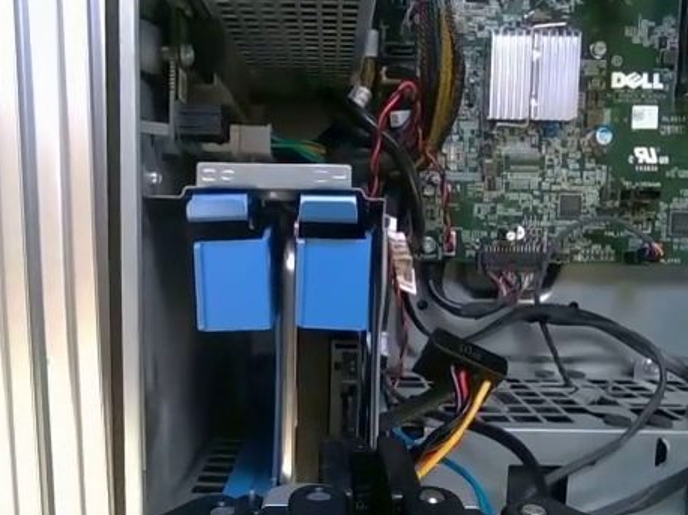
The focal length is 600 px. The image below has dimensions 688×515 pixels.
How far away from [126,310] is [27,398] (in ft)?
0.75

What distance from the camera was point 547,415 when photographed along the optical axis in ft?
0.83

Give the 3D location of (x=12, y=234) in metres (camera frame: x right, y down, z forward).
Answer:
(-0.189, -0.013, 0.330)

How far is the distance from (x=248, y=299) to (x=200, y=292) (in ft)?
0.05

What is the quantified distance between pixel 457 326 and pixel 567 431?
0.09 m

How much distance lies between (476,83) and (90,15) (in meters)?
0.21

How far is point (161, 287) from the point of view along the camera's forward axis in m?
0.18

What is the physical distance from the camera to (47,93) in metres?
0.33

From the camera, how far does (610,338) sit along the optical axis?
325 mm

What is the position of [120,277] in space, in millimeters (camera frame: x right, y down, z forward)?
(-60, 5, 158)

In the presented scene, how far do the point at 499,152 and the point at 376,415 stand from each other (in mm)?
179

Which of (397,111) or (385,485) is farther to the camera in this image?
(397,111)

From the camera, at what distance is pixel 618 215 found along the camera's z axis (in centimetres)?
31.2

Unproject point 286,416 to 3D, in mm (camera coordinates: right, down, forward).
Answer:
(-18, 49, 181)

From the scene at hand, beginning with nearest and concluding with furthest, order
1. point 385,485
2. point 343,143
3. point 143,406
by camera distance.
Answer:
point 385,485
point 143,406
point 343,143

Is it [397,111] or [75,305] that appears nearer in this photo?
[397,111]

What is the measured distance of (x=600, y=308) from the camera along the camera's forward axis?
327mm

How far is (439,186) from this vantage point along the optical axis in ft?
1.01

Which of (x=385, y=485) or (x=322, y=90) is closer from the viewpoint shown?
(x=385, y=485)

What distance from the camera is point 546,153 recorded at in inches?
12.18

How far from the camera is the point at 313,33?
214mm

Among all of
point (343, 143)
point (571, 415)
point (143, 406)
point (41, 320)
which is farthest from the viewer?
point (41, 320)
